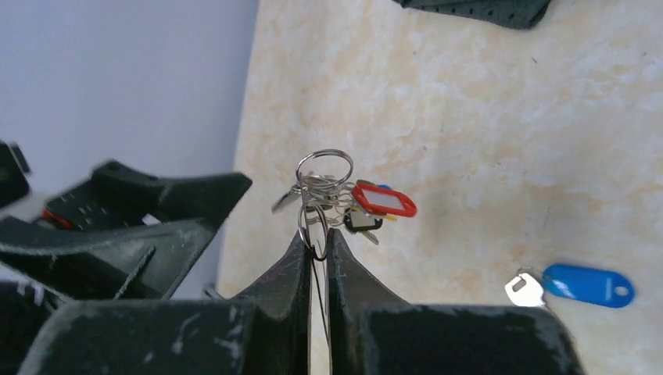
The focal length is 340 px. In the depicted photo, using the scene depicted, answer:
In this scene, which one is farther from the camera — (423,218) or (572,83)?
(423,218)

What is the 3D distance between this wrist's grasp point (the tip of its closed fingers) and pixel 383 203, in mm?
55

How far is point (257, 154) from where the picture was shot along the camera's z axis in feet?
2.078

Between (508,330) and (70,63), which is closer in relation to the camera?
(508,330)

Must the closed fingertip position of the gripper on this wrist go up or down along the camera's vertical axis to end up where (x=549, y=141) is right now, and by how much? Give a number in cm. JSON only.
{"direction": "up", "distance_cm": 5.7}

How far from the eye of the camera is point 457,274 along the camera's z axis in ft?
0.962

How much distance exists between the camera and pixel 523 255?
253 mm

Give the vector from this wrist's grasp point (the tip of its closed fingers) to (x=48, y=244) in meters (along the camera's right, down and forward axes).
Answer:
(-0.147, 0.009, 0.029)

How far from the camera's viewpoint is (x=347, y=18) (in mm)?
466

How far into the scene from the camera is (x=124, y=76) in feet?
2.068

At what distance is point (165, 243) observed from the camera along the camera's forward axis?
0.184m

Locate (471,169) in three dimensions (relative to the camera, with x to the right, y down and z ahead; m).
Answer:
(0.122, -0.017, 0.296)

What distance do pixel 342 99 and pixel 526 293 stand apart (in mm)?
314

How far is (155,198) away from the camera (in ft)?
0.805

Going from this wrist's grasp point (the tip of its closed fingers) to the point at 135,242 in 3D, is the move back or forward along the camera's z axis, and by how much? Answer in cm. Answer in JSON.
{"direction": "forward", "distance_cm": 3.6}

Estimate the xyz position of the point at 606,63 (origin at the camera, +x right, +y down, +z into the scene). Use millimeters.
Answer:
(187, -86, 227)

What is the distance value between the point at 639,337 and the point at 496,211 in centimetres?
11.4

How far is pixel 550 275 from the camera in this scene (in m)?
0.233

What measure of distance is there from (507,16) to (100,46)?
664 millimetres

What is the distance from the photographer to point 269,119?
2.024ft

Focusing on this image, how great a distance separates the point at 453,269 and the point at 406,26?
0.268 meters

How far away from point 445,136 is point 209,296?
0.622 metres

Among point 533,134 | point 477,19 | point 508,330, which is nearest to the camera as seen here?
point 508,330

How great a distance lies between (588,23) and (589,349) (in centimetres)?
22.4

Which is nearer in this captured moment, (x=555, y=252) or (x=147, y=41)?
(x=555, y=252)

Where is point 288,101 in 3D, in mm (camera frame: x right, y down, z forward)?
(-74, -149, 569)

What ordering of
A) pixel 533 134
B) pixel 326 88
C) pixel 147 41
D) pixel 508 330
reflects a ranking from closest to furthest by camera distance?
pixel 508 330
pixel 533 134
pixel 326 88
pixel 147 41
